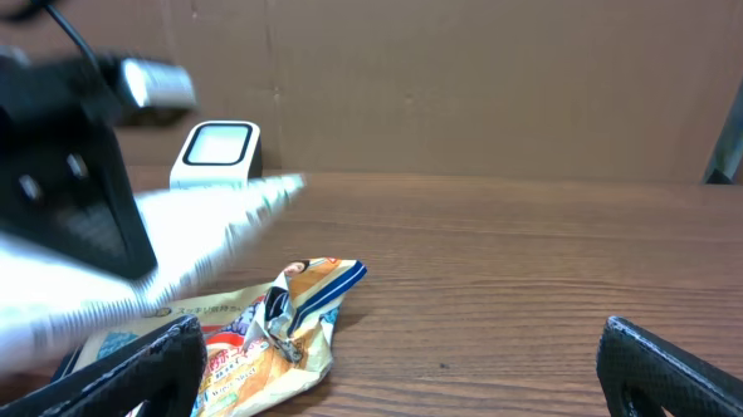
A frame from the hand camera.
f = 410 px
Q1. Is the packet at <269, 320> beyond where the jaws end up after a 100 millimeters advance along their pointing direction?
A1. Yes.

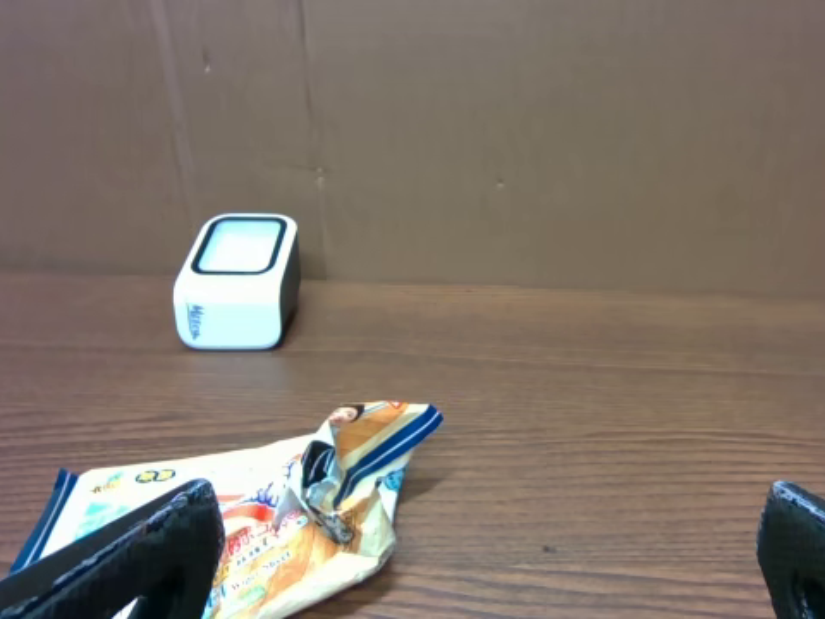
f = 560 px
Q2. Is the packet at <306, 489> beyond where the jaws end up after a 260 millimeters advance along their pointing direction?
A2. No.

